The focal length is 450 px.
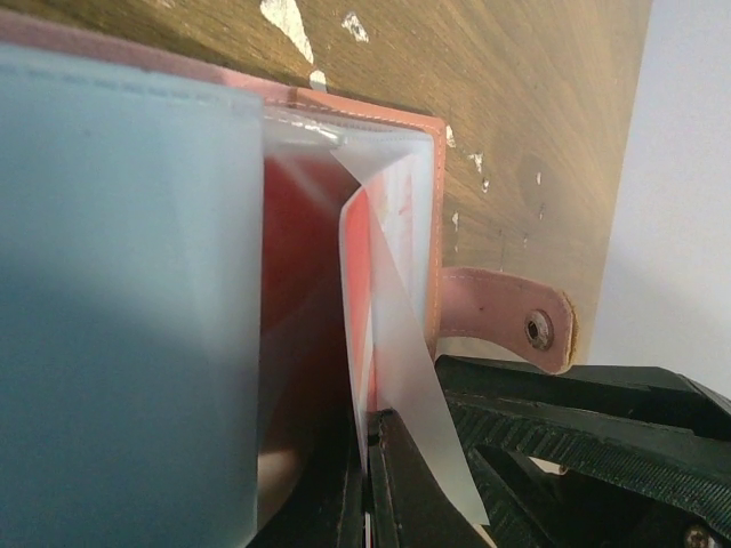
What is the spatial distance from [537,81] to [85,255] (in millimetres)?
196

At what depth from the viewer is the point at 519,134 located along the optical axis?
0.590ft

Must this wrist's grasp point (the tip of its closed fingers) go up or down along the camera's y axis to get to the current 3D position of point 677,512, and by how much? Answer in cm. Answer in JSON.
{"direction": "down", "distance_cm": 1.8}

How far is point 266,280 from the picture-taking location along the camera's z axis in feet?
0.23

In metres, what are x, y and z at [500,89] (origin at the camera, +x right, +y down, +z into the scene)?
(0.048, -0.067, 0.157)

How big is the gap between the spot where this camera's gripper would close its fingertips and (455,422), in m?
0.03

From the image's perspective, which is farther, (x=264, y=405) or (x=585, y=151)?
(x=585, y=151)

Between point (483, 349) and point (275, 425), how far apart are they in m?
0.12

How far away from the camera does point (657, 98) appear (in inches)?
20.38

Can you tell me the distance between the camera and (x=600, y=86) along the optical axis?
0.31m

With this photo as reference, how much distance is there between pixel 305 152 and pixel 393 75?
4.0 cm

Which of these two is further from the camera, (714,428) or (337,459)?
(714,428)

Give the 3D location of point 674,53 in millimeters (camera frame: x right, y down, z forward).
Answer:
(357, -260, 510)

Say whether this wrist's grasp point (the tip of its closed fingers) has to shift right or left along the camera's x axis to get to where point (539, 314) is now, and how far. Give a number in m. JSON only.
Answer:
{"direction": "right", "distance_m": 0.041}

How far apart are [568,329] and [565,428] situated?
0.02 meters

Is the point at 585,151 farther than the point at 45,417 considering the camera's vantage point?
Yes

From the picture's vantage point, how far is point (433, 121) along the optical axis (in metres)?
0.12

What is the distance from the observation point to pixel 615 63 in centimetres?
34.3

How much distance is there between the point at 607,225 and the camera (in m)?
0.46

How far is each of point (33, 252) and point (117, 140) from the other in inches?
0.53

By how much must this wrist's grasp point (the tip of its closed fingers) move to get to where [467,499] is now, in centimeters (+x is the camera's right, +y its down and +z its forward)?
(2.5, 2.0, 1.4)

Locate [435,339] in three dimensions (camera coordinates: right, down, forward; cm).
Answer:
(2.1, 1.8, 13.2)

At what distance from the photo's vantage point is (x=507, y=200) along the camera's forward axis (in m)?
0.18

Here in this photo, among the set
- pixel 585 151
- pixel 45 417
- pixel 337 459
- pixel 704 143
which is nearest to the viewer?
pixel 45 417

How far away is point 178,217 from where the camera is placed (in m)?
0.05

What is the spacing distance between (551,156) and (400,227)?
16.1 centimetres

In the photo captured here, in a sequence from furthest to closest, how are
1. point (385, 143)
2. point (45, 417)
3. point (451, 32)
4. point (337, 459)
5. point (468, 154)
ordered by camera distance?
point (468, 154) > point (451, 32) > point (385, 143) > point (337, 459) > point (45, 417)
